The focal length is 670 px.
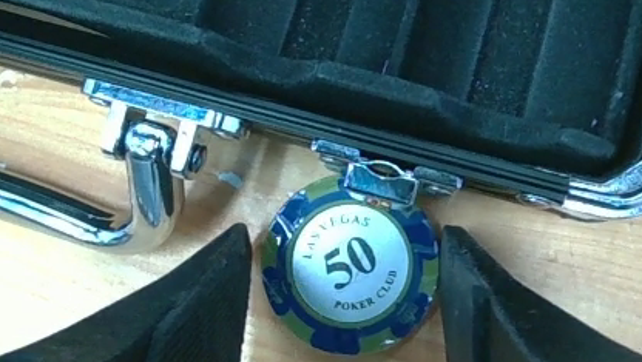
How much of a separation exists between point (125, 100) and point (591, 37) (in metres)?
0.097

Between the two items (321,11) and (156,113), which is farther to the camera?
(321,11)

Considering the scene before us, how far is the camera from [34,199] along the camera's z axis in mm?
159

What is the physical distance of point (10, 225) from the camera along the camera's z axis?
6.66 inches

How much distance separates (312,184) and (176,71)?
0.039m

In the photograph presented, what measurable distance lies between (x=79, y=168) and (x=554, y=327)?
0.400 ft

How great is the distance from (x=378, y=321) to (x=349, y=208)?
0.98 inches

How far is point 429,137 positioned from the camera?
12.0 cm

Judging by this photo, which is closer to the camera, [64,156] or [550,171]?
[550,171]

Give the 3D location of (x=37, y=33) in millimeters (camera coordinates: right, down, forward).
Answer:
(-55, -29, 133)

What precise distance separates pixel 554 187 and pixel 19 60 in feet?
0.351

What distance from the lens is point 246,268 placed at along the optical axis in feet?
0.469

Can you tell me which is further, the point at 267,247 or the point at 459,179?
the point at 267,247

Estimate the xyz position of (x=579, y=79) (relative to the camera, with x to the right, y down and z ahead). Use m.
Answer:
(0.055, -0.022, 0.136)

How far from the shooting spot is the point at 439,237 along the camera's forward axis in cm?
15.2

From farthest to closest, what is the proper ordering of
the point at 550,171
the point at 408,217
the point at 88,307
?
the point at 88,307, the point at 408,217, the point at 550,171

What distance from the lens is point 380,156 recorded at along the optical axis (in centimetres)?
12.2

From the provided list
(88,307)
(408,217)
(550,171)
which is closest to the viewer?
(550,171)

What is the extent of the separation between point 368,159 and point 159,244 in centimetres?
6.3

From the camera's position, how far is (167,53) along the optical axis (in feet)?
0.411

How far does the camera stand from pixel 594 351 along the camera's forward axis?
0.080m

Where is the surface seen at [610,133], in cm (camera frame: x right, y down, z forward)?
(5.5, -0.9, 12.2)

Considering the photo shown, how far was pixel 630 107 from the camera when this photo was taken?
0.398 feet
